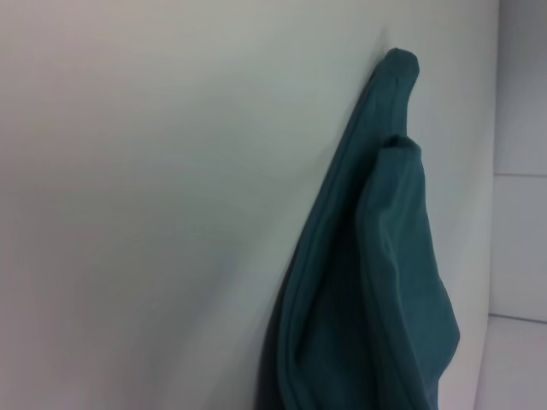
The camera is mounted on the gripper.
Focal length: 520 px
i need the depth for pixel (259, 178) 159 millimeters
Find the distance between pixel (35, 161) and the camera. 89 millimeters
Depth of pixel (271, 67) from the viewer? 160 millimeters
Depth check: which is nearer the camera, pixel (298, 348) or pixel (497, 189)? Pixel (298, 348)
